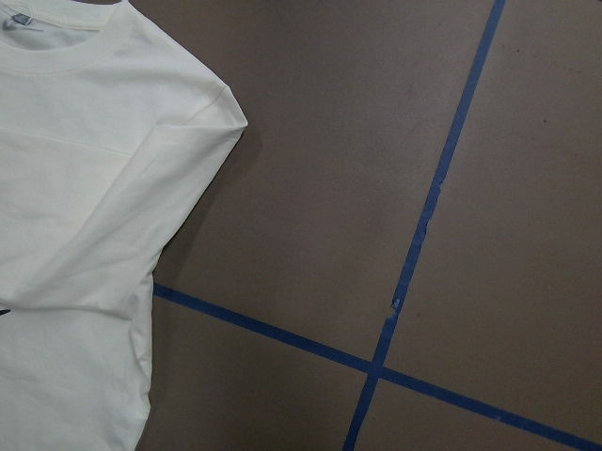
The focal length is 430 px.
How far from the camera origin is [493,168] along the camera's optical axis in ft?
1.301

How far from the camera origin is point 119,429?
14.23 inches

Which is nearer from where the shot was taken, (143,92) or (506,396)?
(506,396)

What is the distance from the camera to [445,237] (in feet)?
1.273

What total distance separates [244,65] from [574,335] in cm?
38.3

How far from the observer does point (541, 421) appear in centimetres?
36.8

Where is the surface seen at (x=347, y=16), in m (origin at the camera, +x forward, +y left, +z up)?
(0.415, -0.043, 0.199)

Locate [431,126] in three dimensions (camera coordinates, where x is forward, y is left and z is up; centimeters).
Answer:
(40.2, -11.9, 9.0)

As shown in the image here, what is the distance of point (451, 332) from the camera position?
1.237 feet

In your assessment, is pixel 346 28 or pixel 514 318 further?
pixel 346 28

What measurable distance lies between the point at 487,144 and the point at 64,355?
41.7 centimetres

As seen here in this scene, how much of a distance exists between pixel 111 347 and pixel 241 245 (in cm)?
13.9

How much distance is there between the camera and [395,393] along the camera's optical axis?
0.370 m

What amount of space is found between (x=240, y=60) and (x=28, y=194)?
0.743ft

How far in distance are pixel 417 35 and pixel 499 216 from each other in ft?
0.613

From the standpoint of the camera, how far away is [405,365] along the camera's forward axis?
0.373m

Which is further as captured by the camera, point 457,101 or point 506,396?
point 457,101

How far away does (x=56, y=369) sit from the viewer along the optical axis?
1.204ft

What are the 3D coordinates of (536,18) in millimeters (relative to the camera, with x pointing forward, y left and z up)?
(416, -225, 198)

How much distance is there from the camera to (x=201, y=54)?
41.0 cm

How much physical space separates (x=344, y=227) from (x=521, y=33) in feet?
0.832
